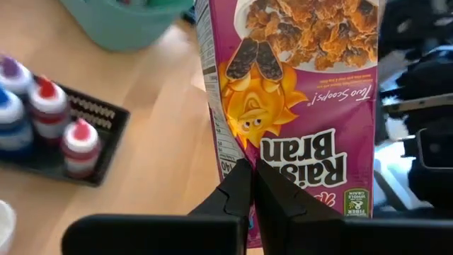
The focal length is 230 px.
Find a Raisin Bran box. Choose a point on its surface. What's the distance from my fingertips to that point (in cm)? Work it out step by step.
Where the fingertips would meet: at (249, 169), depth ≈ 11.0 cm
Raisin Bran box: at (288, 49), depth ≈ 10.4 cm
Forward = object depth − fingertip depth = 10.4 − 11.0 = -0.6 cm
Right of the fingertips ≈ 1.7 cm
Down from the fingertips ≈ -5.5 cm
Straight-line distance = √(forward² + right² + down²) = √((-0.6)² + 1.7² + (-5.5)²) = 5.8 cm
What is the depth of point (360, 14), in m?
0.106
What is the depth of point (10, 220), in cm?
24.5
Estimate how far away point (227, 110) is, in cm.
10.4
